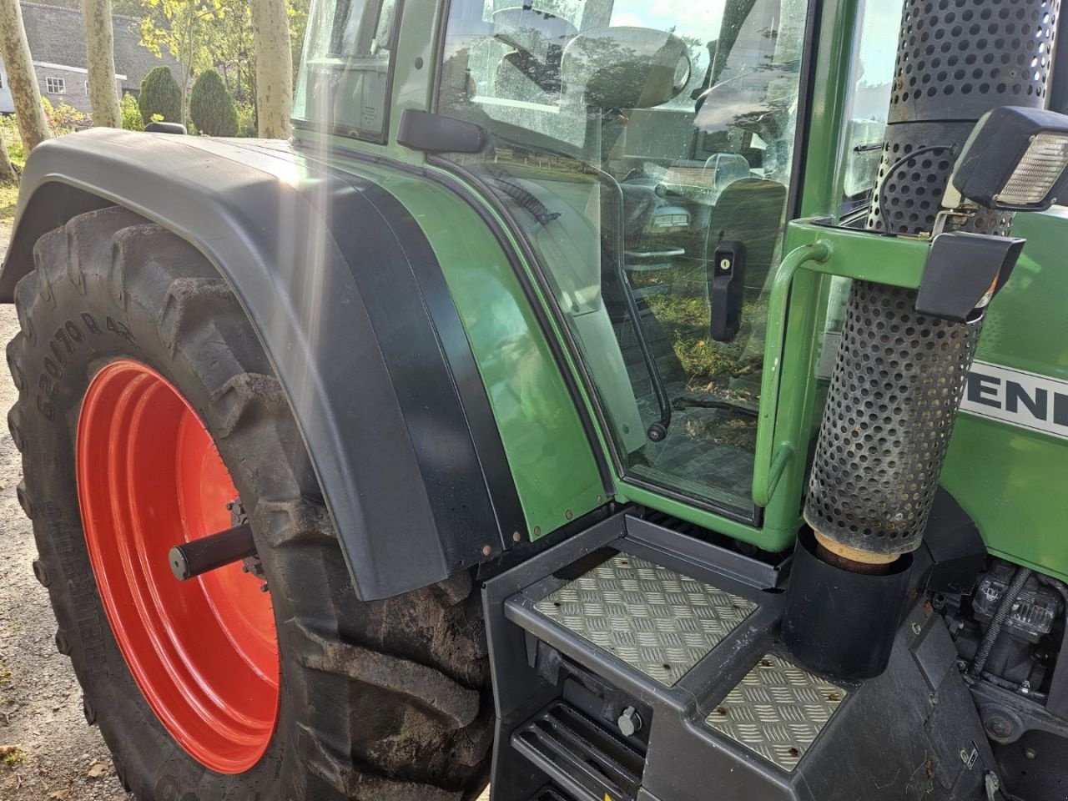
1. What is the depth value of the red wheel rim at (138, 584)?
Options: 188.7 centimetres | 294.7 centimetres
294.7 centimetres
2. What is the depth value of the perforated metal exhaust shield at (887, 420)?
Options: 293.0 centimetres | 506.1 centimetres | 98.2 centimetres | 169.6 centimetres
169.6 centimetres
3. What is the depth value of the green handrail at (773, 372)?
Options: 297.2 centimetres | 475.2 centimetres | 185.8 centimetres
185.8 centimetres
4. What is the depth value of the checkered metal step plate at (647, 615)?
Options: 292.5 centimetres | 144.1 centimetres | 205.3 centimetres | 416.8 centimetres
205.3 centimetres
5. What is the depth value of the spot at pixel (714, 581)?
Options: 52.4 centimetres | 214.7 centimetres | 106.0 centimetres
214.7 centimetres
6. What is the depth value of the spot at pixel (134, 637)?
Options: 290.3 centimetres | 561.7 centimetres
290.3 centimetres
